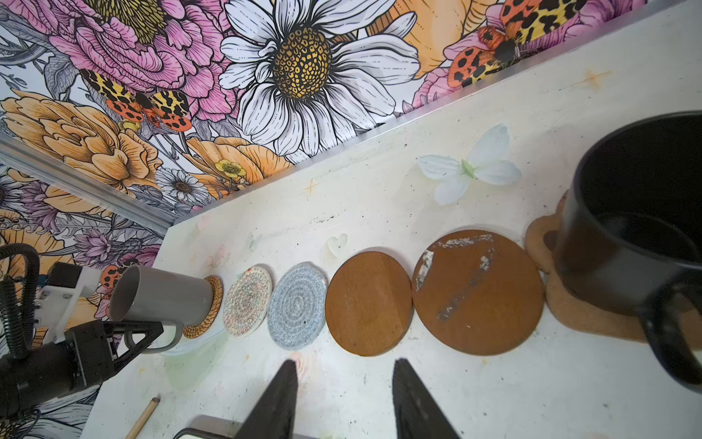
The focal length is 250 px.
In the wrist view, how should the gripper be shifted to sit in line with the black cup at (626, 258) in centimetres?
Right 14.1cm, up 2.2cm.
Next target the white fabric flower at (471, 171): what gripper-frame move gets the fingertips there in centimetres?
Right 15.4cm, up 1.7cm, forward 22.7cm.
Estimate the distance from the fingertips to the tall grey cup at (163, 293). In centimetres, please.
39.0cm.
Quick check: fingertips to the black cup at (626, 258), along the approach axis, how far in centimetres?
4.0cm.
